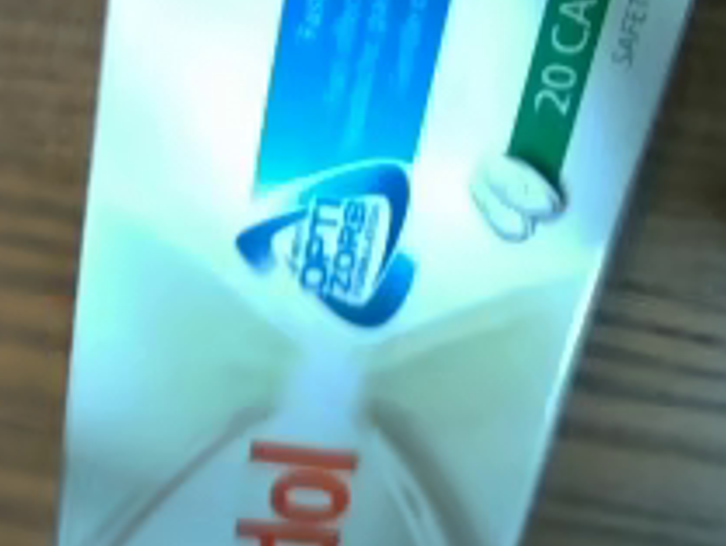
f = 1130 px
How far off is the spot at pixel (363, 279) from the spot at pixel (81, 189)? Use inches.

1.5

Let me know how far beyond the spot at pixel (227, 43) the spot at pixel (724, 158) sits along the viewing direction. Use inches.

1.3

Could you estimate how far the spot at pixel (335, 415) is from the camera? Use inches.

4.7

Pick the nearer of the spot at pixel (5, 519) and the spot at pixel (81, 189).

spot at pixel (81, 189)

